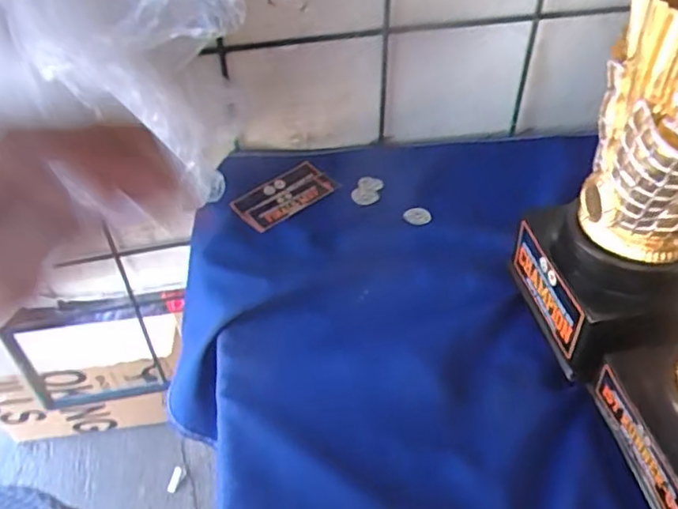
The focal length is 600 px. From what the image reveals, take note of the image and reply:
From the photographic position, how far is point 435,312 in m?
0.653

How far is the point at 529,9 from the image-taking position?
788 millimetres

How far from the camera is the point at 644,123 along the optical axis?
46.4cm

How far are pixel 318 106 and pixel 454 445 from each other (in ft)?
1.616

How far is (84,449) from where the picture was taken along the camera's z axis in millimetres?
1535

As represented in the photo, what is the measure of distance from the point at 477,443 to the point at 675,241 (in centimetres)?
25.2

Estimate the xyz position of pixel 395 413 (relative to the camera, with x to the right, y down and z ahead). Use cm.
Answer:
(5.4, 15.2, 57.8)

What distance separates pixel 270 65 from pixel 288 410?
0.443 metres

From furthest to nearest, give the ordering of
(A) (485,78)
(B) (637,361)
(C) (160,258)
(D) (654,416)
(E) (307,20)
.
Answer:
(C) (160,258) → (A) (485,78) → (E) (307,20) → (B) (637,361) → (D) (654,416)

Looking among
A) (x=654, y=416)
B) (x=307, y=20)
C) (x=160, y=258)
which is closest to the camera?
(x=654, y=416)

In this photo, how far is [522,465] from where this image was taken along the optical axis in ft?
1.775

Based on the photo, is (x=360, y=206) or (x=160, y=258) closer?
(x=360, y=206)

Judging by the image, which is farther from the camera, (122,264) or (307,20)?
(122,264)

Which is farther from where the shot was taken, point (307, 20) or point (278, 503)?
point (307, 20)

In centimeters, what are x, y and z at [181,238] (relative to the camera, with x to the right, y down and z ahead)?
(-23.7, -2.4, 91.0)

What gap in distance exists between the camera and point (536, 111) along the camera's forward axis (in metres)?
0.902

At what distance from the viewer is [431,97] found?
85.3cm

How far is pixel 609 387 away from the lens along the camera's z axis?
55.3 cm

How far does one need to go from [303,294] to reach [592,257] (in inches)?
11.95

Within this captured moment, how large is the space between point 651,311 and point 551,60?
1.409 feet

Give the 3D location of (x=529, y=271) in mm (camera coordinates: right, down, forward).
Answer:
(208, 19, 659)

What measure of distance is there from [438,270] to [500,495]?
0.859ft

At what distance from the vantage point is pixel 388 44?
801mm
